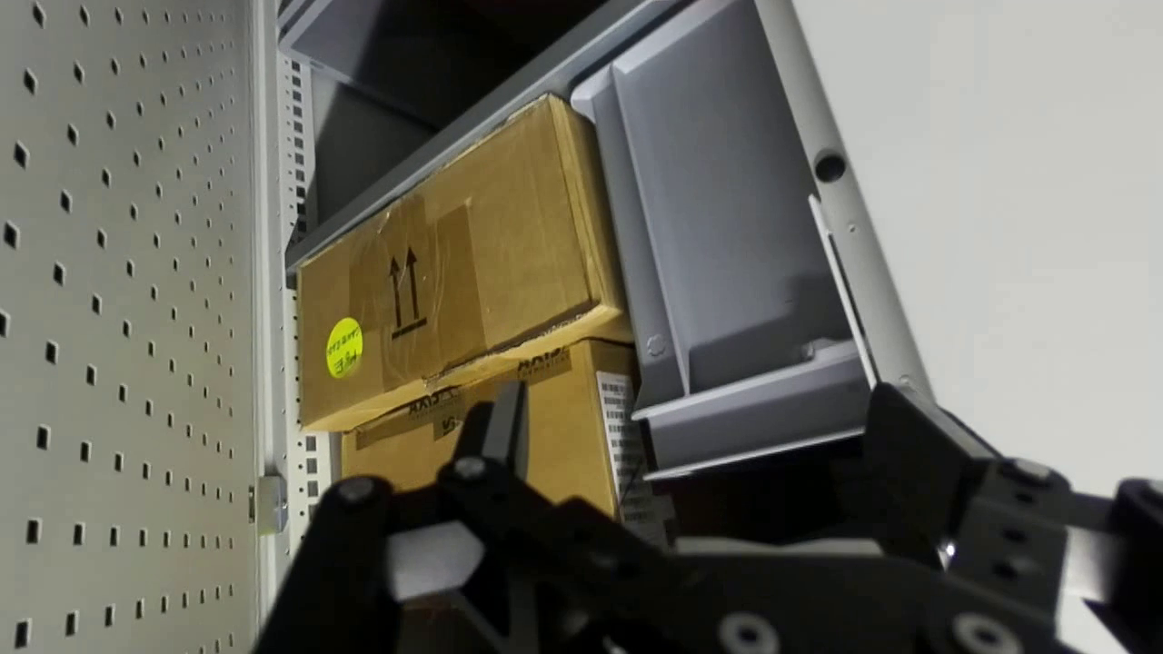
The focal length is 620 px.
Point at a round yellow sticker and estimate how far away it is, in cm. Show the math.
Location: (343, 346)
Edges: (343, 318), (343, 377)
Span in the image = 377 - 318 = 59 px
True span ≈ 6.2 cm
Depth = focal length * true span / span in the image = 620 * 6.2 / 59 = 65.2 cm
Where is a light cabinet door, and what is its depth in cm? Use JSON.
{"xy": [1017, 199], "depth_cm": 25.6}
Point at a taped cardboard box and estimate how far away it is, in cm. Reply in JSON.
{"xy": [517, 246], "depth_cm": 50.8}
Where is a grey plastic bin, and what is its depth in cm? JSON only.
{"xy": [728, 182], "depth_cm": 40.7}
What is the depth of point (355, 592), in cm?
8.4
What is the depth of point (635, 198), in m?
0.46
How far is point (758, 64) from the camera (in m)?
0.41
